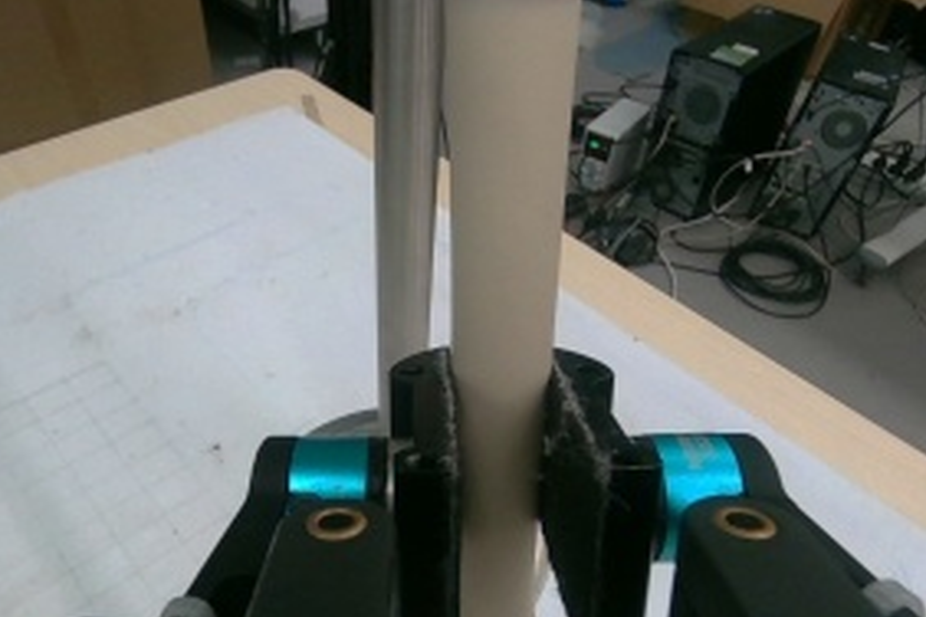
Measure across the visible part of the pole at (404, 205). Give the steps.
True span ≈ 1.7 cm
Edge pixels: (375, 205), (435, 205)
Span in pixels = 435 − 375 = 60 px
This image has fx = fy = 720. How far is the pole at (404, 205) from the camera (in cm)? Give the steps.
Distance from the camera = focal length × true span / span in pixels = 720 × 1.7 / 60 = 20.4 cm
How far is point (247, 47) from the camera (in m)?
2.139
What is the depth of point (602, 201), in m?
1.673
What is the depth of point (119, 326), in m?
0.441
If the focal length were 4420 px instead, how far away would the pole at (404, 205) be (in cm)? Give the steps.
Distance from the camera = focal length × true span / span in pixels = 4420 × 1.7 / 60 = 125.2 cm
